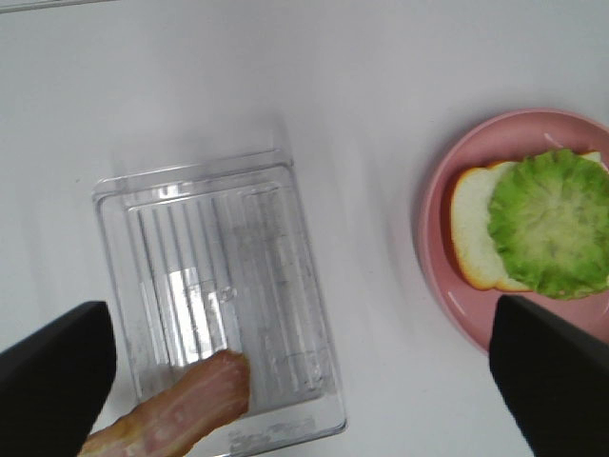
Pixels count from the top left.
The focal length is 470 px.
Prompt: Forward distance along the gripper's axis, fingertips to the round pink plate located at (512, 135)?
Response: 274mm

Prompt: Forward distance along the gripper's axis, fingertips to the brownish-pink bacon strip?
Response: 170mm

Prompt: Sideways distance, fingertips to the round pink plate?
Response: 174mm right

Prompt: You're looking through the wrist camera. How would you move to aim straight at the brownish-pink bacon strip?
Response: 64mm left, 177mm down

